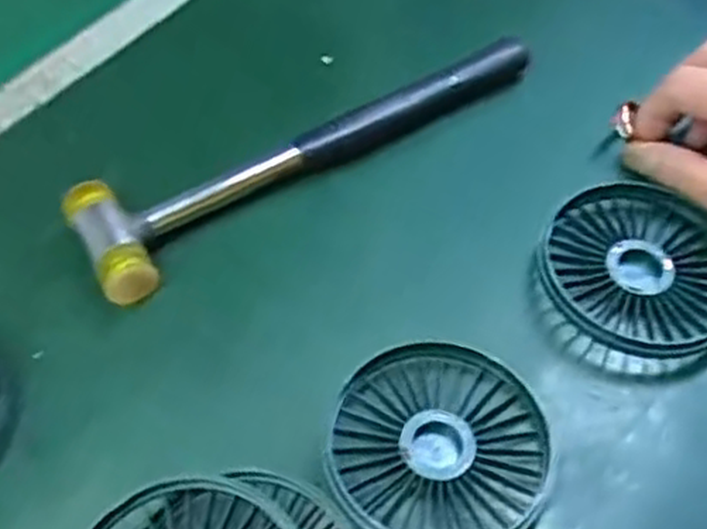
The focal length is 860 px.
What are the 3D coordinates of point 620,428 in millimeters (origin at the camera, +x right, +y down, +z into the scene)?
(108, 66, 345)

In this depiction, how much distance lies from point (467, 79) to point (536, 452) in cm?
19.4

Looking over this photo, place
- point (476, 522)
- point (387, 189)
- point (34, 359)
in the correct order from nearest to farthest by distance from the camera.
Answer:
point (476, 522)
point (34, 359)
point (387, 189)

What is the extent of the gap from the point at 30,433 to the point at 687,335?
0.912 feet

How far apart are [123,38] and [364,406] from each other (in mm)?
268

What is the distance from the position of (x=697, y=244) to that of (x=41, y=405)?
295 millimetres

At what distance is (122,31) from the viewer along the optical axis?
0.488 metres

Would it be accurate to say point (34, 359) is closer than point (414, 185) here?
Yes

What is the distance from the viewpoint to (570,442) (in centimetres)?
34.0

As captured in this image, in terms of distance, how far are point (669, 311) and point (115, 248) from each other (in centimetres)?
24.3

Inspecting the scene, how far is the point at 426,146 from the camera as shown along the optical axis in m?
0.432

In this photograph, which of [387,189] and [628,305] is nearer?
[628,305]

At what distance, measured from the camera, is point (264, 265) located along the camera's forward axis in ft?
1.288

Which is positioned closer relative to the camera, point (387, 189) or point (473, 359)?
point (473, 359)

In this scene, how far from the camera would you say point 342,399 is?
343mm

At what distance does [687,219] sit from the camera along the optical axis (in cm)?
39.4

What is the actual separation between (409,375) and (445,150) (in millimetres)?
135

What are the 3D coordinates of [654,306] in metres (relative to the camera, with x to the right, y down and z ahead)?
(0.130, 0.018, 0.369)

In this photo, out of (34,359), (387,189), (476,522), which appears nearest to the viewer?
(476,522)

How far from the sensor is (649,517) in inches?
12.81

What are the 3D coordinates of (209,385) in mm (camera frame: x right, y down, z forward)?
(-61, 51, 361)

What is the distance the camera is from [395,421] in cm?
34.2

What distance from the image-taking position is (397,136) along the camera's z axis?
0.423 meters
